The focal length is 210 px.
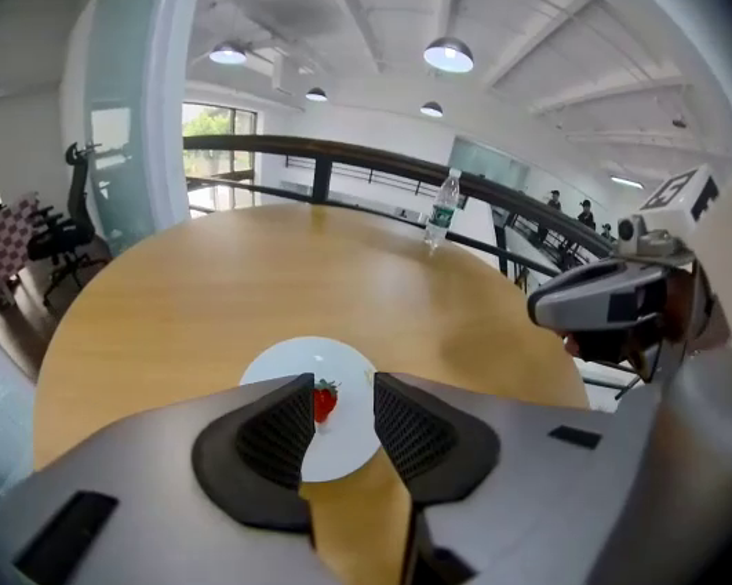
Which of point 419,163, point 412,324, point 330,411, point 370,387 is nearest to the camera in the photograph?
point 330,411

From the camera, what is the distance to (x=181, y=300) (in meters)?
0.244

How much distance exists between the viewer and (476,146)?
4884 mm

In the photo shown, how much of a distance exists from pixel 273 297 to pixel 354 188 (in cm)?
595.7

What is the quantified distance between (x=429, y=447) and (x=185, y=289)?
14.69 inches

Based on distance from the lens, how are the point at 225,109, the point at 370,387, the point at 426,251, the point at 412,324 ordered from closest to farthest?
the point at 370,387 < the point at 412,324 < the point at 426,251 < the point at 225,109

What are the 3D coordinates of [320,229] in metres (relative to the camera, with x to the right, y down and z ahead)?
(-0.124, -0.173, 0.544)

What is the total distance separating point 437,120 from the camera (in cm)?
440.8

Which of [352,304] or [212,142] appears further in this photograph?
[212,142]

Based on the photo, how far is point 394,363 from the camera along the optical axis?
26.3 centimetres

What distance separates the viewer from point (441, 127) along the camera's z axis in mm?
4510

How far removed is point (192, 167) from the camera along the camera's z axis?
312.2cm

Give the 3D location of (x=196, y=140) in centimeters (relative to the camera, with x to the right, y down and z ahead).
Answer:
(-84.8, -76.7, 68.1)

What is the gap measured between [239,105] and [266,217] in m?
5.611

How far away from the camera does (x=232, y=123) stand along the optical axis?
11.629ft

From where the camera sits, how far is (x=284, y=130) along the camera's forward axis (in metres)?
4.800

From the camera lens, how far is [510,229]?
566.0 cm

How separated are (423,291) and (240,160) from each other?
6.465 metres

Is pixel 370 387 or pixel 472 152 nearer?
pixel 370 387

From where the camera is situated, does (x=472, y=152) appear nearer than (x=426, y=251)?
No

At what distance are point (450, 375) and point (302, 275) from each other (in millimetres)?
287

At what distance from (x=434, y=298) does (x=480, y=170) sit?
6.920 metres

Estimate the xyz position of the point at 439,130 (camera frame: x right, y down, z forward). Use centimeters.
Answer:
(209.8, -430.3, 456.6)
